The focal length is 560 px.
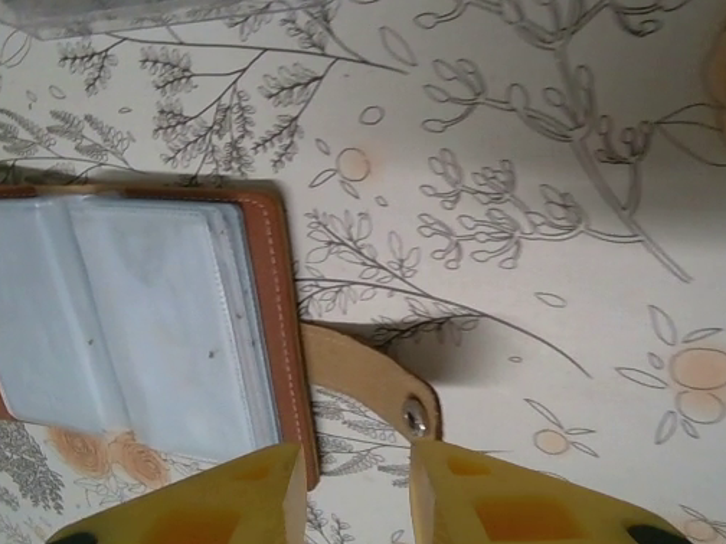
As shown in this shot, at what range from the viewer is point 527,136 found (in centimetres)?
12.3

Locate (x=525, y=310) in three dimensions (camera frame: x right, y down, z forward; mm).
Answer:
(40, 9, 140)

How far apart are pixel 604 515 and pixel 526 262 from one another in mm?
76

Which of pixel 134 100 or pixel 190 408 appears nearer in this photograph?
pixel 134 100

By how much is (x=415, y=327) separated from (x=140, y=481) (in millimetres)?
165

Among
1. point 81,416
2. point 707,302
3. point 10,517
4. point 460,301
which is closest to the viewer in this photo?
point 707,302

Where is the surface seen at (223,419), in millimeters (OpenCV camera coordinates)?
(-47, 49, 189)

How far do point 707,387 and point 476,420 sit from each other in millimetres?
58

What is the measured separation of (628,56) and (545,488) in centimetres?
8.4

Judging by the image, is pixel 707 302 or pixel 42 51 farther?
pixel 42 51

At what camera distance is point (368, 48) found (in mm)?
130

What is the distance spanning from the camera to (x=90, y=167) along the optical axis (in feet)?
0.606

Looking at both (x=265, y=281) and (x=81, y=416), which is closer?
(x=265, y=281)

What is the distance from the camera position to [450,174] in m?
0.134

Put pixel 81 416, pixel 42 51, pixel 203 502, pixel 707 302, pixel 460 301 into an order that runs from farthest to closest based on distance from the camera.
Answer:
1. pixel 81 416
2. pixel 42 51
3. pixel 460 301
4. pixel 707 302
5. pixel 203 502

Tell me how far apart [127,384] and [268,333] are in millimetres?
69

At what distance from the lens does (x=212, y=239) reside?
0.527ft

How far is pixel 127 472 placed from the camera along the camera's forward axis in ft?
0.819

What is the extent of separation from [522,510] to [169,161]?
14.0 centimetres

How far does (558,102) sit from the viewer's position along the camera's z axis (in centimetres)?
11.8

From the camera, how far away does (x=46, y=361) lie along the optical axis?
0.696ft

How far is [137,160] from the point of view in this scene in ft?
0.571

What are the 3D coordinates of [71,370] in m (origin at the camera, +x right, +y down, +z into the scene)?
(-0.109, 0.037, 0.208)
